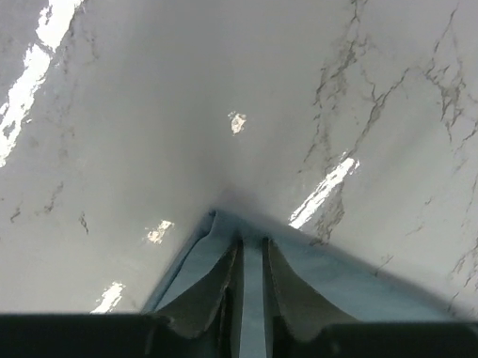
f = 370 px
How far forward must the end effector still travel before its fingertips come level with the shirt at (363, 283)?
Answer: 0.8 centimeters.
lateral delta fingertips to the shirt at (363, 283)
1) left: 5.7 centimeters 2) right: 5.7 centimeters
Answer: 2) right: 5.7 centimeters
